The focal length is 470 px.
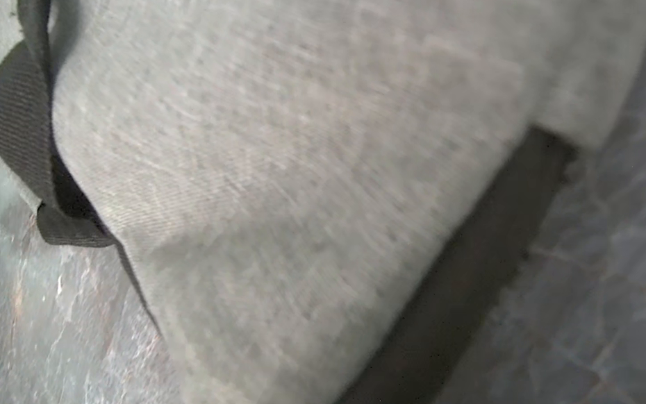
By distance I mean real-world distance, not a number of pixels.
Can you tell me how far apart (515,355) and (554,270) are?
1.7 centimetres

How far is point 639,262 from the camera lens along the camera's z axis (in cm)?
7.3

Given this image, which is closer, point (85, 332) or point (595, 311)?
point (595, 311)

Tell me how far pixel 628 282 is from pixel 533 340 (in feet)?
0.059

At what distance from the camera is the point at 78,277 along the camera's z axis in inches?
8.06

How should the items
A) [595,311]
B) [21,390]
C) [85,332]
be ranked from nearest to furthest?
[595,311] < [85,332] < [21,390]

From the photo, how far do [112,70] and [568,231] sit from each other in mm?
101

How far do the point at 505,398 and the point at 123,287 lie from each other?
0.144 meters

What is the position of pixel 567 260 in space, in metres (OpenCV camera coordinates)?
(0.042, 0.010, 0.079)

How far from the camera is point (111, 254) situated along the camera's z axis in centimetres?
18.5

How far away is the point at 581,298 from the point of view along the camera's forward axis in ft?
0.256

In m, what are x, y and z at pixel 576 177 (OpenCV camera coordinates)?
(0.043, -0.004, 0.079)

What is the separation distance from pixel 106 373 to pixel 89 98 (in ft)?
0.381

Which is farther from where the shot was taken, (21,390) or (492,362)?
(21,390)

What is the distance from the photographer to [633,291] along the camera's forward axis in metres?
0.073

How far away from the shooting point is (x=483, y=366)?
88 millimetres

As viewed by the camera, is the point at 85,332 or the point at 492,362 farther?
the point at 85,332

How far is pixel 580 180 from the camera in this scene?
0.257 ft

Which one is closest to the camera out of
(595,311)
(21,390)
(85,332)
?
(595,311)

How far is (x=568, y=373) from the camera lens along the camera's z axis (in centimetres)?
7.9

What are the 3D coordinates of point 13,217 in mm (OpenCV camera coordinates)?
(-170, 9, 259)

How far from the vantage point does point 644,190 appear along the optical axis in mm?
73

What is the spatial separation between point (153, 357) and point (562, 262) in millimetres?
138
